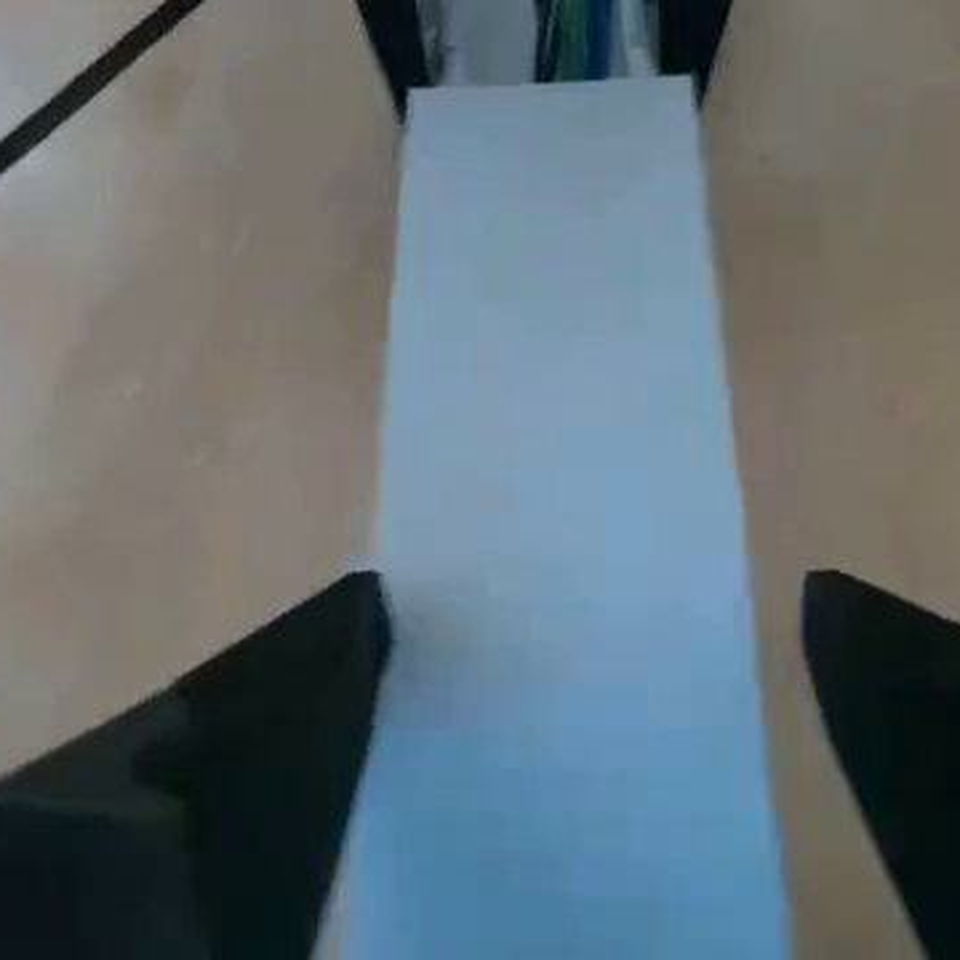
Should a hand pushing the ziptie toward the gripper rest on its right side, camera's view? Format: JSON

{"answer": "no"}

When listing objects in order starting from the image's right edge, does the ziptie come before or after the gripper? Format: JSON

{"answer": "after"}

